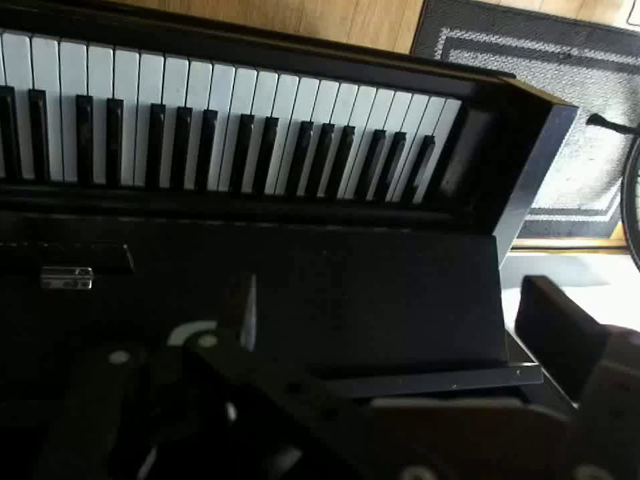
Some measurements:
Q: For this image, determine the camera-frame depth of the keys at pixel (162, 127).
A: 511 millimetres
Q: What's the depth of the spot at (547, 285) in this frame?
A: 150 millimetres
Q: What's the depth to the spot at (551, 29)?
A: 1409 millimetres
